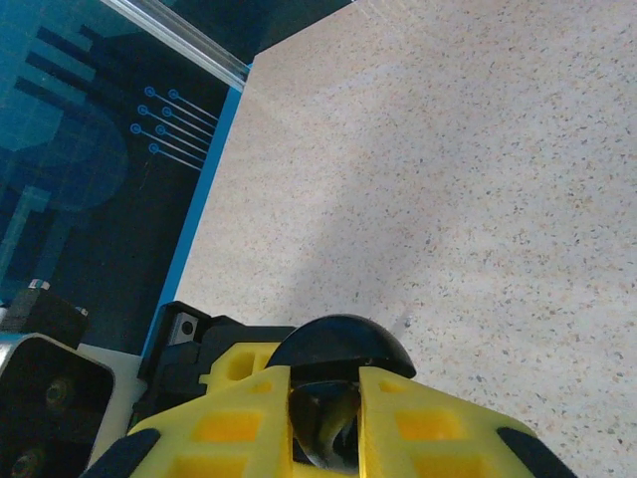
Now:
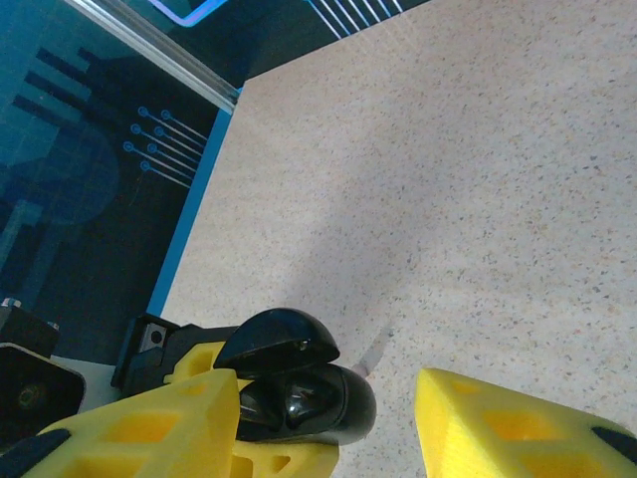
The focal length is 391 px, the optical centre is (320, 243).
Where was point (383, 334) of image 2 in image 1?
[399, 324]
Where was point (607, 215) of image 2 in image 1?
out of view
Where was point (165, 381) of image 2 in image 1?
moved
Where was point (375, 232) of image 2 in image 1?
[390, 211]
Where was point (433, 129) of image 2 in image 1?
[455, 93]
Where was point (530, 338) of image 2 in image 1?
[570, 331]
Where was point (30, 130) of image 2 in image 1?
[34, 114]
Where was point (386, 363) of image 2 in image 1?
hidden
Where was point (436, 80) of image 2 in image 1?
[459, 37]
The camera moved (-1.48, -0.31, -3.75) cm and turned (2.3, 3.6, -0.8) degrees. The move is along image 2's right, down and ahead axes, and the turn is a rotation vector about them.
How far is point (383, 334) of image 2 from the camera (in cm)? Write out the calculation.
Same point in image 1: (399, 324)
Lens distortion: small
With the camera's turn undone = (399, 324) rotated by (-2.3, -3.6, 0.8) degrees = (373, 340)
Disparity in x = 373 - 383 = -10 px
Pixels from centre = 373 - 320 = 53 px
Depth = (focal length * move right - pixels from centre * move ahead) / disparity = (391 * (-1.48) - 53 * (-3.75)) / (-10) = (-578.68 - (-198.75)) / (-10) = -379.93 / (-10) = 38.0 cm
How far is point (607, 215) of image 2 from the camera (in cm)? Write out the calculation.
Same point in image 1: out of view, so can't triangulate
Estimated depth: about 28.3 cm
